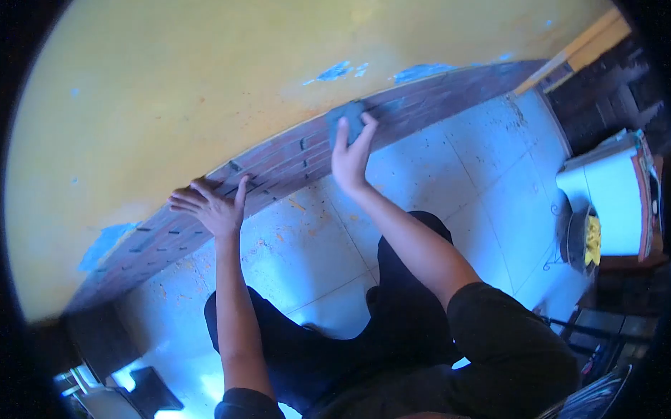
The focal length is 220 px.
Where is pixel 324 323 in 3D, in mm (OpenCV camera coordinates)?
(-43, 409, 709)

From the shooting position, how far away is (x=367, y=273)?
0.77 meters

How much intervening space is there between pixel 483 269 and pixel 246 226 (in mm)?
983

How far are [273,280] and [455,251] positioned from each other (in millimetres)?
625

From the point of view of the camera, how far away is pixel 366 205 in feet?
1.34

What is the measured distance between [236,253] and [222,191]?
0.13m

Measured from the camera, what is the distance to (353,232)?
78.4cm

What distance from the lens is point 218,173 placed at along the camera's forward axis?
13.58 inches

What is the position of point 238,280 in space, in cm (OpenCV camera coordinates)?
(-19.8, 14.4, 40.0)

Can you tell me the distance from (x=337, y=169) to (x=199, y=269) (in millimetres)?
722

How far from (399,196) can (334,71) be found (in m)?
0.63

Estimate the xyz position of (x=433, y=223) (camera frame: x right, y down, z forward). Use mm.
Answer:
(224, 33, 470)

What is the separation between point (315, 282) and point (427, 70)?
729mm

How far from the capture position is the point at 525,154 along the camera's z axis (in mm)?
874

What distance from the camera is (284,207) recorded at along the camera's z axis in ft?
2.55

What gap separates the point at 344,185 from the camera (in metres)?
0.40

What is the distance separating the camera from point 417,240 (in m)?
0.37

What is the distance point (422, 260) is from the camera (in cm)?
37.0
